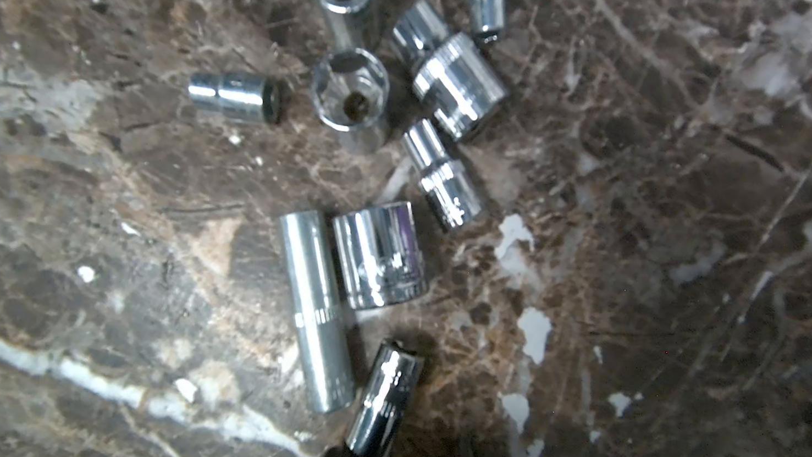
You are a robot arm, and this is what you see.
The camera depth at the thin socket @ (308, 255) is 3 in.
